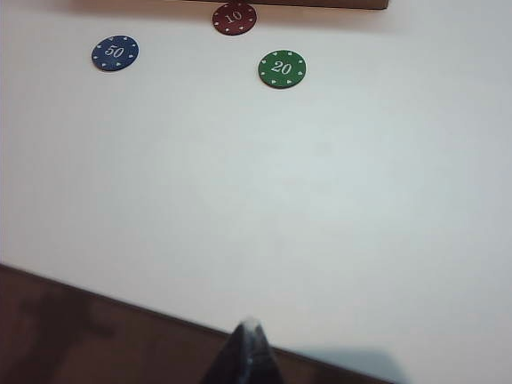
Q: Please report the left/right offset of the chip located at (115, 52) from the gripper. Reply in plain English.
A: The off-center distance of the chip located at (115, 52) from the gripper centerline is 14.1 cm left.
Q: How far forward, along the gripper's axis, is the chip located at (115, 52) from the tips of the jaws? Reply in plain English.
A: Depth-wise, along the approach, the chip located at (115, 52) lies in front of the fingers by 27.7 cm.
